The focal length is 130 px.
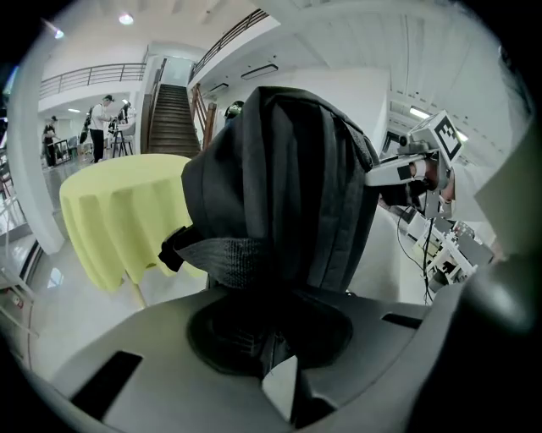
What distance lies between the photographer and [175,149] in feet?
7.701

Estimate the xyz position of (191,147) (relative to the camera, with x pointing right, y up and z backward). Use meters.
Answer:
(-1.915, 1.718, -2.640)

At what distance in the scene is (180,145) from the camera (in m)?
2.461

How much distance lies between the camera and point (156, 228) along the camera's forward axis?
34.8 cm

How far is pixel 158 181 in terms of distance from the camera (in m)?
0.303

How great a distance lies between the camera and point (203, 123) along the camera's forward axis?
2642 mm

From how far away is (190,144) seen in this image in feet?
8.752

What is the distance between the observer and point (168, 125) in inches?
96.36

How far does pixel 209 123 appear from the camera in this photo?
91.69 inches

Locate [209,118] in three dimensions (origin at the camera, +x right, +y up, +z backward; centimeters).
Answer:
(-133.3, 219.3, -227.6)

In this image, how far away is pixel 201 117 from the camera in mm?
2722

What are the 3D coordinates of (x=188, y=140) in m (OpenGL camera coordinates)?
(-2.069, 1.951, -2.655)
